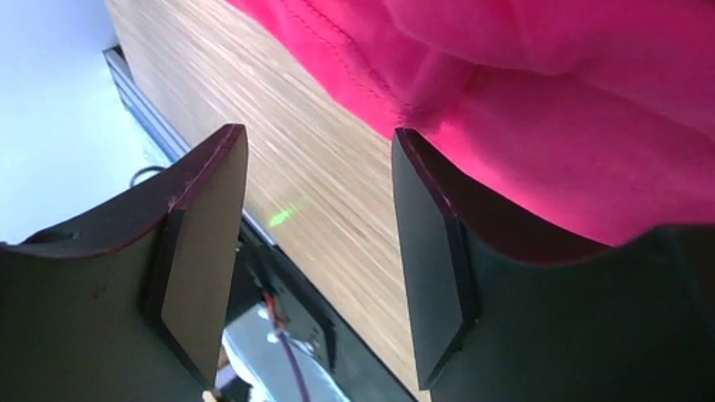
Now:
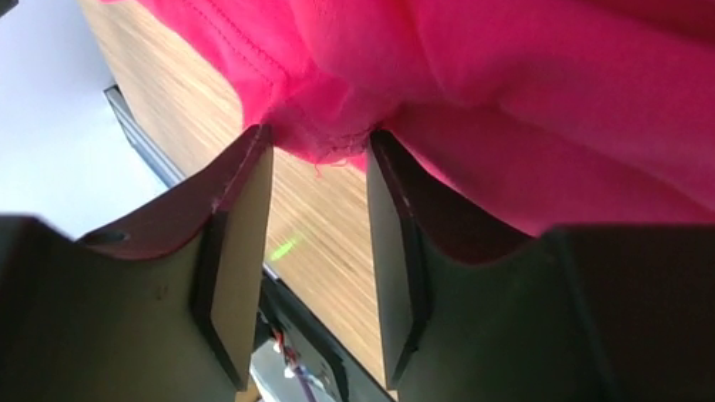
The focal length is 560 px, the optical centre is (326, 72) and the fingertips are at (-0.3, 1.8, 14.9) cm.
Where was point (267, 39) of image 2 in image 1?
[330, 4]
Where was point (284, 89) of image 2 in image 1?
[346, 52]
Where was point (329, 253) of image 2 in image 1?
[340, 219]
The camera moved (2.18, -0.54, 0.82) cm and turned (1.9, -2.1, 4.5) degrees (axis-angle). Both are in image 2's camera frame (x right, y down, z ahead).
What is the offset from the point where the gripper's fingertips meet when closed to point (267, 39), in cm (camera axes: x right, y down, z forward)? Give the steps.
Same point in image 1: (330, 4)
Lens distortion: small
With the camera's turn undone = (330, 4) rotated by (-1.9, 2.1, -4.5) degrees = (346, 22)
Parallax in x = 346 - 267 = 79 px
Pixels from centre = 346 - 326 = 20 px
Depth = (focal length * move right - pixels from centre * move ahead) / parallax = (560 * 2.18 - 20 * 0.82) / 79 = (1220.8 - 16.4) / 79 = 1204.4 / 79 = 15.2 cm
Right of the camera = (x - centre x) * depth / focal length = (267 - 326) * 15.2 / 560 = -1.6 cm
Down from the camera = (y - centre y) * depth / focal length = (39 - 72) * 15.2 / 560 = -0.9 cm
Offset = (right, down, depth) - fingertips = (-1.6, -0.9, 15.2) - (-0.3, 1.8, 14.9) = (-1.3, -2.7, 0.3) cm
Between the fingers? no
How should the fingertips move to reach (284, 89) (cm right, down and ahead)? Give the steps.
Same point in image 1: (346, 52)
Lens distortion: small
With the camera's turn undone = (346, 52) rotated by (-1.9, 2.1, -4.5) degrees = (366, 68)
Parallax in x = 366 - 284 = 82 px
Pixels from centre = 366 - 326 = 40 px
Depth = (focal length * move right - pixels from centre * move ahead) / parallax = (560 * 2.18 - 40 * 0.82) / 82 = (1220.8 - 32.8) / 82 = 1188 / 82 = 14.5 cm
Right of the camera = (x - centre x) * depth / focal length = (284 - 326) * 14.5 / 560 = -1.1 cm
Down from the camera = (y - centre y) * depth / focal length = (89 - 72) * 14.5 / 560 = 0.4 cm
Offset = (right, down, depth) - fingertips = (-1.1, 0.4, 14.5) - (-0.3, 1.8, 14.9) = (-0.8, -1.4, -0.4) cm
Between the fingers? maybe
